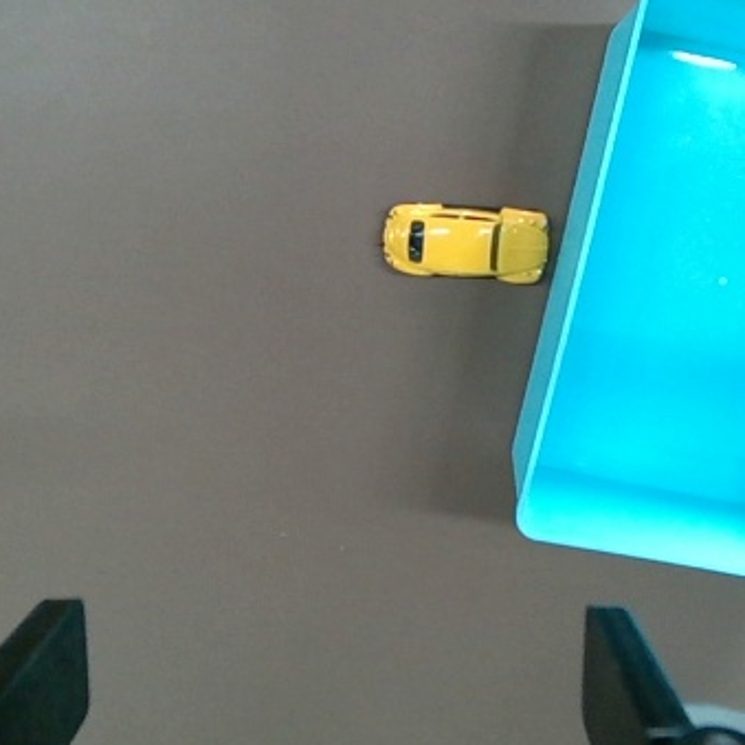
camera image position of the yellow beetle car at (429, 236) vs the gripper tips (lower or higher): Higher
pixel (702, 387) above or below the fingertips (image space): Above
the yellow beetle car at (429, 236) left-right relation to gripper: Right
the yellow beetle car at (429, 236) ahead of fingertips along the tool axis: 0.380 meters
